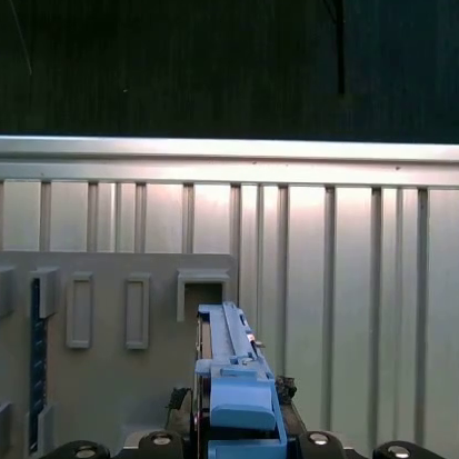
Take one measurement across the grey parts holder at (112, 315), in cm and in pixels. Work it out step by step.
Real size ≈ 16.0 cm
Edge pixels: (110, 253), (110, 448)
Apparent size = 448 - 253 = 195 px
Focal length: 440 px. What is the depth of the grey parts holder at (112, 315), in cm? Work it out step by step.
Depth = focal length × real size / apparent size = 440 × 16.0 / 195 = 36.1 cm
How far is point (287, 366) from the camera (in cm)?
36.6
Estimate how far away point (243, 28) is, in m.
1.18
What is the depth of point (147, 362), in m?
0.35
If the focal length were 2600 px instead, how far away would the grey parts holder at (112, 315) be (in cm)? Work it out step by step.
Depth = focal length × real size / apparent size = 2600 × 16.0 / 195 = 213.3 cm
